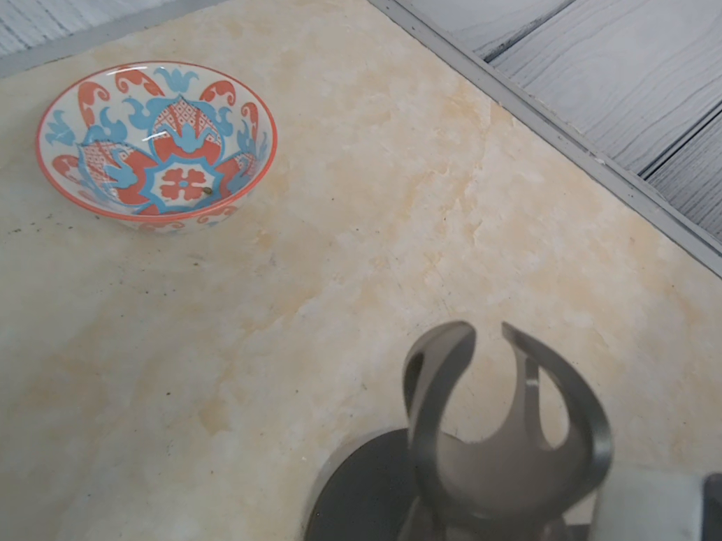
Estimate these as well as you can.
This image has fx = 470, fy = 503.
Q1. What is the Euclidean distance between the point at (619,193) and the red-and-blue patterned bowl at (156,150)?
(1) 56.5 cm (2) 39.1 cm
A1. 2

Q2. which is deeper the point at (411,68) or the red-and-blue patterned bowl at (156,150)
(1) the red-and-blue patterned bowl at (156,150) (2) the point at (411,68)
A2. 2

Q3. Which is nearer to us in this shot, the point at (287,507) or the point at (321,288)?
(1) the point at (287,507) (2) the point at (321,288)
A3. 1

